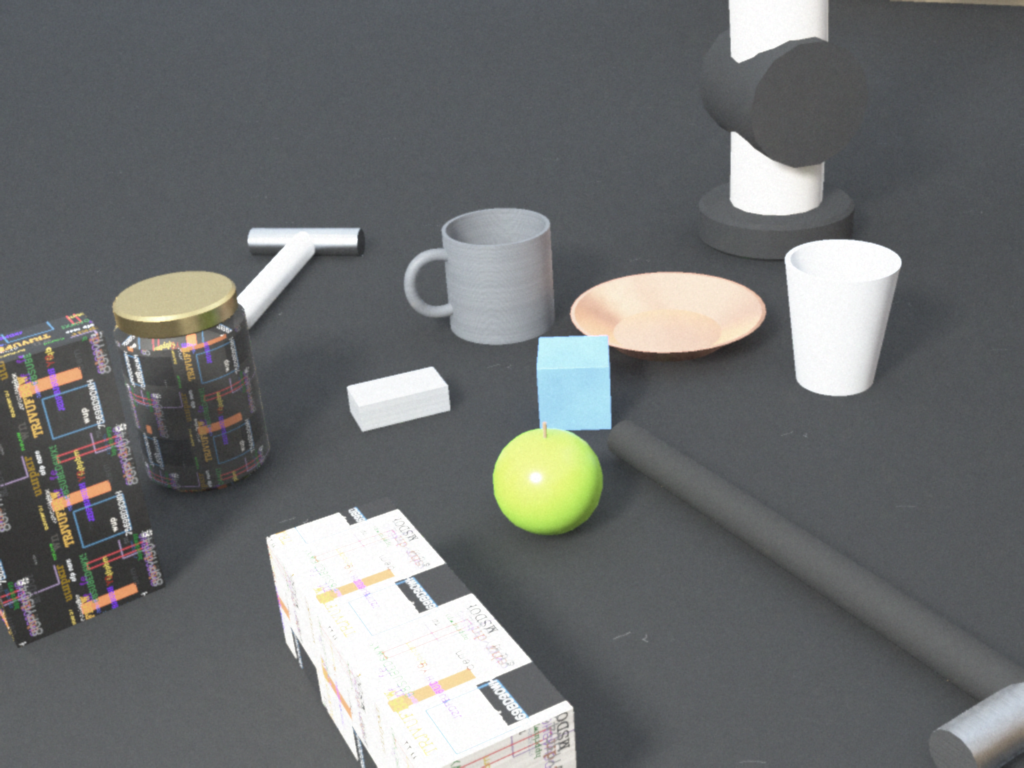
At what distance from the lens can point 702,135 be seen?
1.447 meters

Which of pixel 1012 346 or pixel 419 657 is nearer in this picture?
pixel 419 657

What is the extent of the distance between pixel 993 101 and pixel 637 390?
34.40 inches

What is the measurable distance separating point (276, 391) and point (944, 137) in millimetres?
869

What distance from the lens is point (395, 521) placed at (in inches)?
24.56

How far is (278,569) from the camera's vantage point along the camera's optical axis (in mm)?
614

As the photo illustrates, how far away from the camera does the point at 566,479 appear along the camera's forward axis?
0.693 metres

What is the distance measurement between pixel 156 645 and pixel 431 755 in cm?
24.5

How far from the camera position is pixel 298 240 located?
44.81 inches

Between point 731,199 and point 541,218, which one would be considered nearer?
point 541,218

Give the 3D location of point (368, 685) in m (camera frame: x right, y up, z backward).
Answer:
(-0.061, -0.129, -0.514)

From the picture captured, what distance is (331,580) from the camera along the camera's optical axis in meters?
0.582

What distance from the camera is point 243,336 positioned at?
77.4 cm

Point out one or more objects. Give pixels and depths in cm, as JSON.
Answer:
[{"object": "cup", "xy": [839, 312], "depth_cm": 81.8}, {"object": "mug", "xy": [492, 276], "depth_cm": 94.0}]

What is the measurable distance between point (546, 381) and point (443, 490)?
0.350ft

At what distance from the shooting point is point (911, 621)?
0.600 m

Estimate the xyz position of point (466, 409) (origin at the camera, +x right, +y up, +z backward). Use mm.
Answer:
(-33, -19, -874)

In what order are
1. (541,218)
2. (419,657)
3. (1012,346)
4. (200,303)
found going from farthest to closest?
(541,218) → (1012,346) → (200,303) → (419,657)
